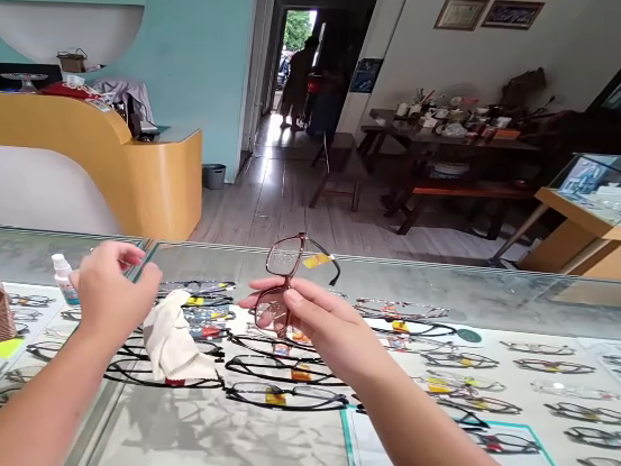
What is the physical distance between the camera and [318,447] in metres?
0.506

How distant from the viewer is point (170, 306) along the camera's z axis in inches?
17.10

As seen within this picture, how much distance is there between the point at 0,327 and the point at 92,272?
0.215 m

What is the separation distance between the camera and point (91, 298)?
0.309 metres

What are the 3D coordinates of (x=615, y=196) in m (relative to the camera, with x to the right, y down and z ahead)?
(1.549, -0.206, 2.389)

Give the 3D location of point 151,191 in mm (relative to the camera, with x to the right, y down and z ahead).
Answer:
(-864, -312, 1854)

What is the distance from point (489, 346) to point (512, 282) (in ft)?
1.267

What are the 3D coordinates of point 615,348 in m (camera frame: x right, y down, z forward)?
(0.694, 0.372, 0.967)

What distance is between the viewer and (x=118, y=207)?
1811mm

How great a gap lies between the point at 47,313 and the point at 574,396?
3.685ft

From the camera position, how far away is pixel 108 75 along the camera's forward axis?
2840 mm

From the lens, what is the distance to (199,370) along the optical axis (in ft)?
1.195

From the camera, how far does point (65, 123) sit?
153.2 centimetres

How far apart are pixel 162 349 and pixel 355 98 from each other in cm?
511.9

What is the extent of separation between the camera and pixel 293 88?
5938 millimetres

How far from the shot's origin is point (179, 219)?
2.111 metres

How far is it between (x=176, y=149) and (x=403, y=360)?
68.17 inches
